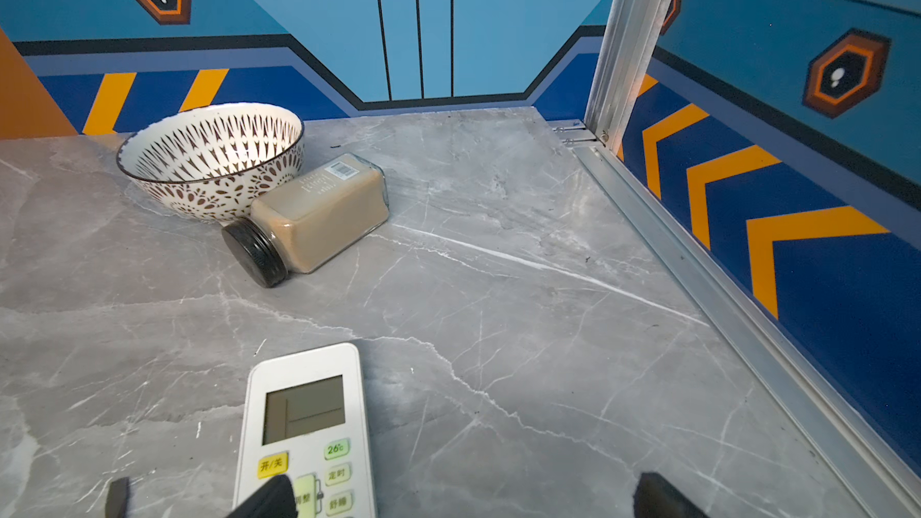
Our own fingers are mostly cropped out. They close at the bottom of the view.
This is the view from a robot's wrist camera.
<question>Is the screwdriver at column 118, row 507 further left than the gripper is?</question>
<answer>Yes.</answer>
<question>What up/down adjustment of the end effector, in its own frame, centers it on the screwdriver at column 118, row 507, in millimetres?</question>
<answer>Down 57 mm.</answer>
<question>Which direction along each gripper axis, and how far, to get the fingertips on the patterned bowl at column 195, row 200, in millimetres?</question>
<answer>Left 164 mm, then up 39 mm, then forward 156 mm.</answer>
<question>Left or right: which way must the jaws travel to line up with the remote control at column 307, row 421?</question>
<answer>Left.</answer>
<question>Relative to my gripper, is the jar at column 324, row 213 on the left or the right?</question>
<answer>Left.</answer>
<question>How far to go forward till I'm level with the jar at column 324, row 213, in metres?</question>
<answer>0.163 m.</answer>
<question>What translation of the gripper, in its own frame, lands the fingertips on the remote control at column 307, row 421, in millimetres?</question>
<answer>Left 72 mm, then down 36 mm, then forward 59 mm.</answer>
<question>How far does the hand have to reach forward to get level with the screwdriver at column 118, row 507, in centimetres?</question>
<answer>3.4 cm.</answer>
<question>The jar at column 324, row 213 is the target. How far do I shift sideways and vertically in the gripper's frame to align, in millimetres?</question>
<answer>Left 88 mm, then up 29 mm.</answer>
